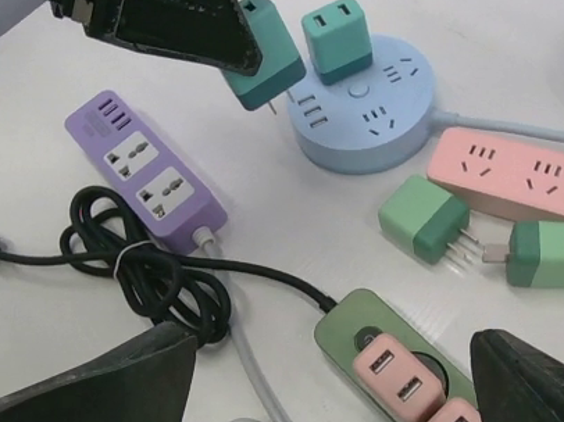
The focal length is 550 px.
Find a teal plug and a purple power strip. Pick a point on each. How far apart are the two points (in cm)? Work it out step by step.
Teal plug: at (338, 39), depth ≈ 36.3 cm
Purple power strip: at (171, 200), depth ≈ 37.7 cm
Gap in the image plane ≈ 15.7 cm
Depth gap = 37.7 − 36.3 = 1.4 cm
Distance = √(gap in the image plane² + depth gap²) = √(15.7² + 1.4²) = 15.8 cm
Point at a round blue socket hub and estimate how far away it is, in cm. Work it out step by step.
Position in the image: (363, 124)
Edges: (300, 145), (433, 74)
Size in the image = √((433 − 300)² + (145 − 74)²) = 151 px
Real size ≈ 10.5 cm
Distance from the camera = focal length × real size ÷ size in the image = 550 × 10.5 ÷ 151 = 38.2 cm
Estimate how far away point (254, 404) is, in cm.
33.5
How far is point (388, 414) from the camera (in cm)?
28.5
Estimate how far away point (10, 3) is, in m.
0.580
